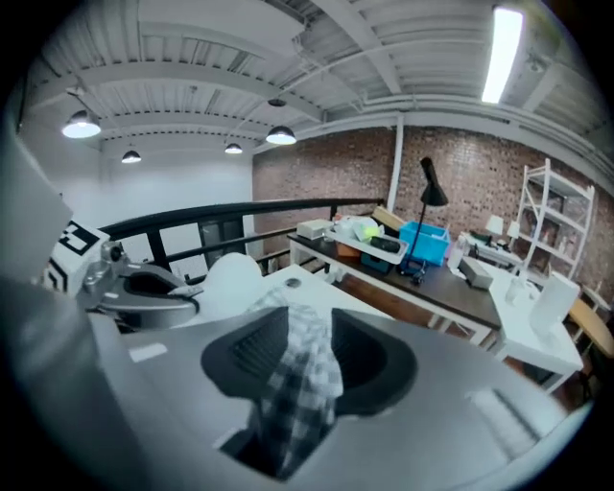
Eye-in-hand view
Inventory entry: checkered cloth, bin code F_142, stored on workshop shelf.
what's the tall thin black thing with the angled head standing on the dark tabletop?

It's a black desk lamp.

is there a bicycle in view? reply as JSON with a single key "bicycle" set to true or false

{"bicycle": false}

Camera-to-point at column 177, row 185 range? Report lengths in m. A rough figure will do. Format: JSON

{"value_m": 3.8}

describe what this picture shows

A wide-angle wrist-camera view of a gripper holding a checkered cloth, in a room with a brick wall, tables holding assorted items, a white shelf and hanging ceiling lights.

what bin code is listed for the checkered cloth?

The bin code listed is F_142.

